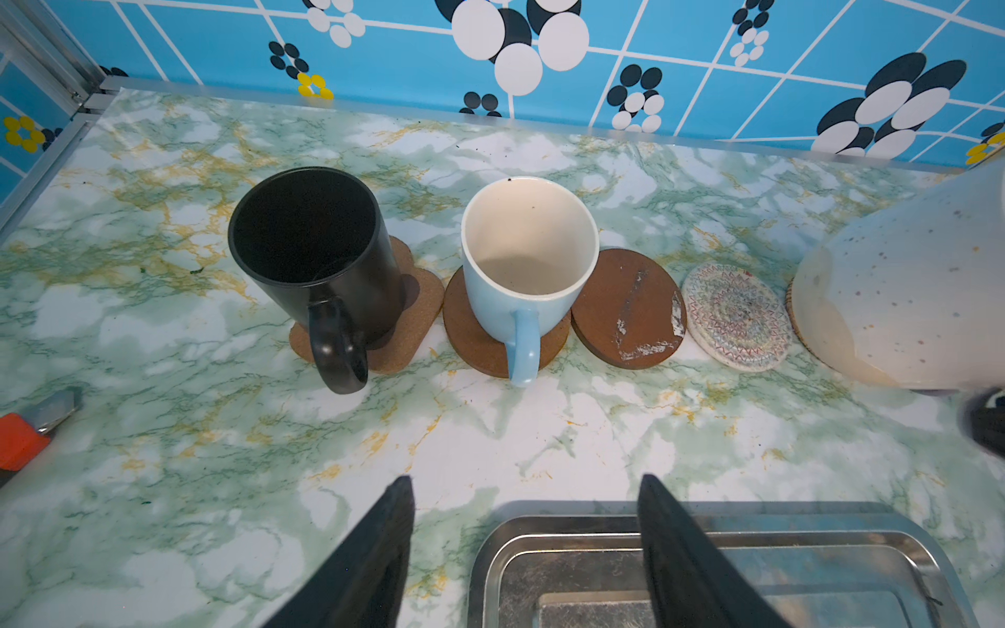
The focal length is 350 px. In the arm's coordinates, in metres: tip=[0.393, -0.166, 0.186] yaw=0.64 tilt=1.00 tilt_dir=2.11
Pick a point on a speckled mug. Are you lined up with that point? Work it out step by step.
Speckled mug: at (896, 283)
Where the gripper would land, going straight down: (484, 504)
Error right in the picture ≈ 0.170 m
Error up in the picture ≈ 0.076 m
Picture right, in the arm's axes = (cos(yaw), sin(yaw)) = (cos(0.64), sin(0.64)) = (0.802, 0.597)
Picture up, in the arm's axes = (-sin(yaw), cos(yaw)) = (-0.597, 0.802)
Move = error right · picture right + error up · picture up = 0.170 · (0.802, 0.597) + 0.076 · (-0.597, 0.802) = (0.091, 0.162) m
Goal = tip + move = (0.393, -0.166) + (0.091, 0.162) = (0.484, -0.004) m
Length of the move = √(0.091² + 0.162²) = 0.186 m
Lined up (within 0.02 m)? 0.186 ≥ 0.02, so no
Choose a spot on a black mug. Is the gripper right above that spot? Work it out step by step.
Black mug: at (315, 245)
Where the gripper would land, going straight down: (484, 504)
Error right in the picture ≈ -0.134 m
Error up in the picture ≈ 0.156 m
Picture right, in the arm's axes = (cos(yaw), sin(yaw)) = (cos(0.64), sin(0.64)) = (0.802, 0.597)
Picture up, in the arm's axes = (-sin(yaw), cos(yaw)) = (-0.597, 0.802)
Move = error right · picture right + error up · picture up = -0.134 · (0.802, 0.597) + 0.156 · (-0.597, 0.802) = (-0.201, 0.045) m
Goal = tip + move = (0.393, -0.166) + (-0.201, 0.045) = (0.192, -0.121) m
Length of the move = √((-0.201)² + 0.045²) = 0.206 m
Lined up (within 0.02 m)? 0.206 ≥ 0.02, so no
